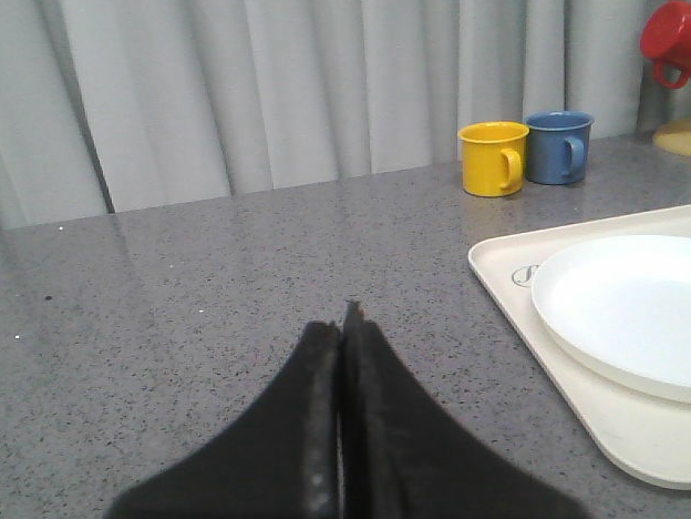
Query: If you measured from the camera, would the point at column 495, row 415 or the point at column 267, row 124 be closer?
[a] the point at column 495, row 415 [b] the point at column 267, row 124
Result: a
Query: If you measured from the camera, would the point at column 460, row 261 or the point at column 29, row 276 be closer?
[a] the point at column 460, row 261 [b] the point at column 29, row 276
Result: a
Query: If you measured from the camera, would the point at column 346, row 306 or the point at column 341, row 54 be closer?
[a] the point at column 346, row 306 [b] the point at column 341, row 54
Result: a
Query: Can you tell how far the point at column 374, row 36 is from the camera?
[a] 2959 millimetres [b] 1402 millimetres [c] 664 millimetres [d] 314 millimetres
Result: c
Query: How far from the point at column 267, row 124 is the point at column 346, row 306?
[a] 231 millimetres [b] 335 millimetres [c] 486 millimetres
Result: b
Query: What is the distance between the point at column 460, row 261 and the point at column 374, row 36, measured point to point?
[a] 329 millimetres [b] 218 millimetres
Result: a
